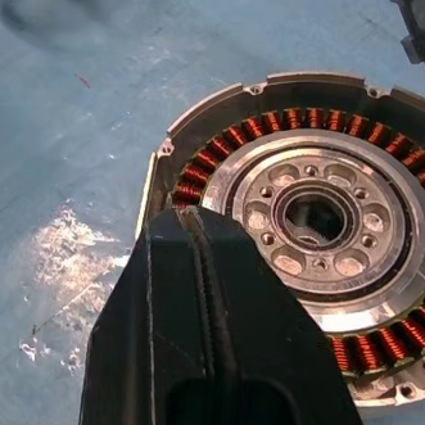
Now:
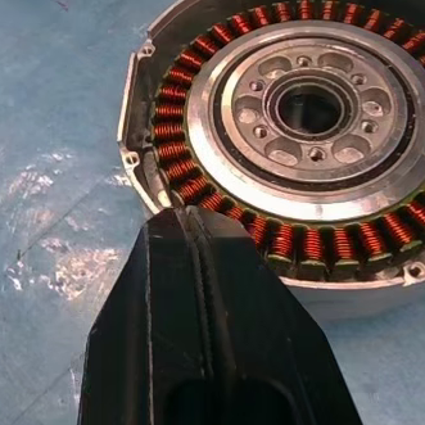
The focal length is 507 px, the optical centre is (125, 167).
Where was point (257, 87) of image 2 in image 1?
[267, 193]
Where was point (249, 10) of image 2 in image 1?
[262, 114]
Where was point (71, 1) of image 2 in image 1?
[94, 79]
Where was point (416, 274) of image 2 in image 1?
[407, 393]
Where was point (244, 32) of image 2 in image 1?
[257, 136]
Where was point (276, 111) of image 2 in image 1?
[283, 218]
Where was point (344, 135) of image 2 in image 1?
[346, 248]
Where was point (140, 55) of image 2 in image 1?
[160, 154]
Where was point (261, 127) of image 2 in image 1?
[268, 234]
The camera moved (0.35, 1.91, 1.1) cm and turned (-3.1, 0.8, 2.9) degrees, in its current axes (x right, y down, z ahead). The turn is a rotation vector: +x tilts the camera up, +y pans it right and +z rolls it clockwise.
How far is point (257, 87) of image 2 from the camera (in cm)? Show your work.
In image 1: (267, 193)
Lens distortion: small
With the camera's turn undone = (267, 193) rotated by (3.1, -0.8, -2.9) degrees = (260, 159)
Shift in y = 159 - 87 = 72 px
Pixels from centre = 159 - 167 = -8 px
Depth = (focal length * move down - pixels from centre * move ahead) / shift = (507 * 1.91 - (-8) * 1.1) / 72 = (968.37 - (-8.8)) / 72 = 977.17 / 72 = 13.6 cm
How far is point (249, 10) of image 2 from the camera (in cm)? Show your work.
In image 1: (262, 114)
Lens distortion: small
With the camera's turn undone = (262, 114) rotated by (3.1, -0.8, -2.9) degrees = (252, 80)
Shift in y = 80 - 10 = 70 px
Pixels from centre = 80 - 167 = -87 px
Depth = (focal length * move down - pixels from centre * move ahead) / shift = (507 * 1.91 - (-87) * 1.1) / 70 = (968.37 - (-95.7)) / 70 = 1064.07 / 70 = 15.2 cm
